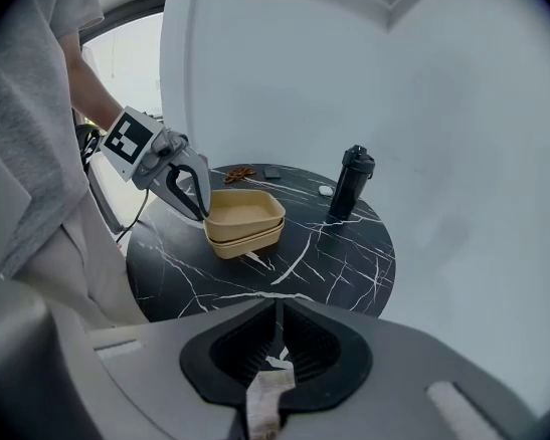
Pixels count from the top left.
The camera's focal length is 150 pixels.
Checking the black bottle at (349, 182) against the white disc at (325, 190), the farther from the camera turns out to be the white disc.
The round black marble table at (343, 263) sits 0.318 m from the camera.
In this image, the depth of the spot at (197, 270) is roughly 0.275 m.
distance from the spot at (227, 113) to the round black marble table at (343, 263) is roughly 0.742 m
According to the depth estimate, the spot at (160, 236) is 0.332 m from the camera.
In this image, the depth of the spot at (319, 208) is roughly 0.483 m.
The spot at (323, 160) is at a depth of 0.807 m.
